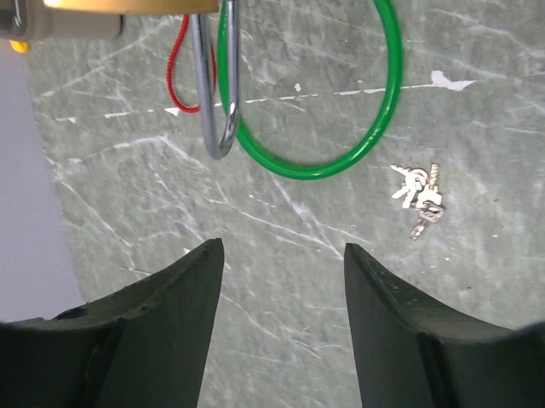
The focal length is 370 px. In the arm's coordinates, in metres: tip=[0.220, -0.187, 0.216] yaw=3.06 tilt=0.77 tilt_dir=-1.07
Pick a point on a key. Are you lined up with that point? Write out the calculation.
Key: pixel (415, 176)
Spot straight below the gripper: (402, 173)
Error right in the picture ≈ 0.012 m
Error up in the picture ≈ -0.001 m
Picture right, in the arm's axes = (cos(yaw), sin(yaw)) = (cos(3.06), sin(3.06)) = (-0.997, 0.082)
Picture up, in the arm's axes = (-sin(yaw), cos(yaw)) = (-0.082, -0.997)
Move = error right × picture right + error up × picture up = 0.012 × (-0.997, 0.082) + (-0.001) × (-0.082, -0.997) = (-0.012, 0.002) m
Goal = tip + move = (0.220, -0.187) + (-0.012, 0.002) = (0.208, -0.185) m
Distance to move = √((-0.012)² + 0.002²) = 0.012 m
Lined up (within 0.02 m)? 0.012 < 0.02, so yes
